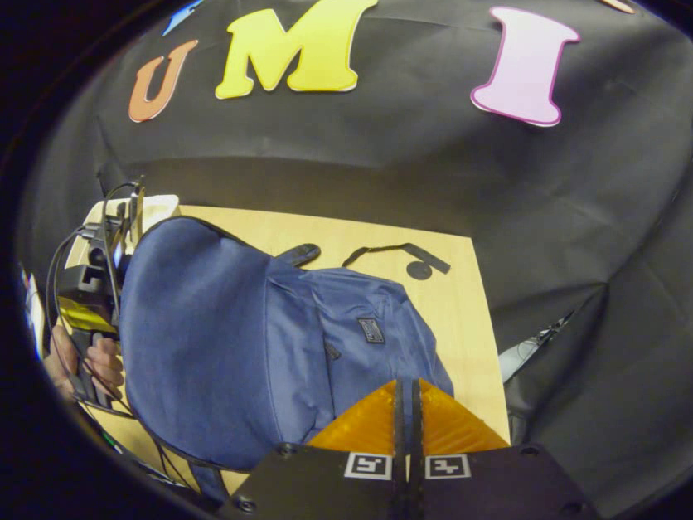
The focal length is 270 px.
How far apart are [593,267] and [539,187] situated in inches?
12.43

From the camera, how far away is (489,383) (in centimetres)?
36.3

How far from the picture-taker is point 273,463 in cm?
6.0

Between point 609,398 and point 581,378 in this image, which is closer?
point 609,398

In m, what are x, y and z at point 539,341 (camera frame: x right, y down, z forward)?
(0.843, 0.398, 0.939)

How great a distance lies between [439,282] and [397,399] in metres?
0.470

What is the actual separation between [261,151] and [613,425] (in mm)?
1179

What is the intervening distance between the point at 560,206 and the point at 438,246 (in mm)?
315

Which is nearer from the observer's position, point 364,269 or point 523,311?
point 364,269

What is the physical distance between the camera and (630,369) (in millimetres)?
328

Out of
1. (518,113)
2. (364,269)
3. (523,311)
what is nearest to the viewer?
(518,113)

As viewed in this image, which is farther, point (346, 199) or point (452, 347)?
point (346, 199)

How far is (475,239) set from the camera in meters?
0.632

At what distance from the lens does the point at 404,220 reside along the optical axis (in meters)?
0.656

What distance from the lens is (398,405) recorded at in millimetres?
105

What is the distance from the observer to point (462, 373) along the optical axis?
38.2 cm

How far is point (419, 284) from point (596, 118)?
549mm

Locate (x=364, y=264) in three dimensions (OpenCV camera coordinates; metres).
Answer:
(0.038, 0.009, 0.585)

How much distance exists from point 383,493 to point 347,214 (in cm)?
66.8

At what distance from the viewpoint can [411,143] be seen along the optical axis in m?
0.480

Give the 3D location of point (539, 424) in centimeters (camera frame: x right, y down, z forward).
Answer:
(68.2, 68.7, 64.2)

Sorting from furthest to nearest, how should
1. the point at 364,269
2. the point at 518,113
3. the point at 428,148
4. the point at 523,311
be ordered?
1. the point at 523,311
2. the point at 364,269
3. the point at 428,148
4. the point at 518,113

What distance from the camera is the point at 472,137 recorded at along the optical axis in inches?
16.94
